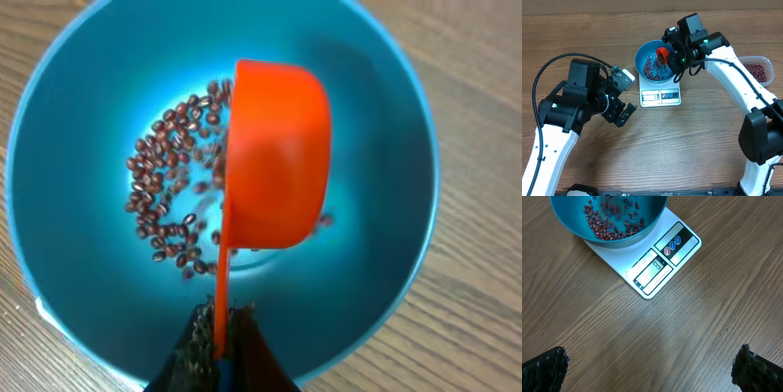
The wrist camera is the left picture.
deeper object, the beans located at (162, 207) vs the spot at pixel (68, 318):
the beans located at (162, 207)
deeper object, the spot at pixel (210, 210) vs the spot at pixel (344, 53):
the spot at pixel (210, 210)
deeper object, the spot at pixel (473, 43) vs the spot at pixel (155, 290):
the spot at pixel (473, 43)
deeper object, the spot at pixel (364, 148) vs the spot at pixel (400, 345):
the spot at pixel (400, 345)
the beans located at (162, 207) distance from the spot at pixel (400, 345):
16.3 centimeters
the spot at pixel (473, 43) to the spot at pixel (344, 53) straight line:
13.0 centimeters
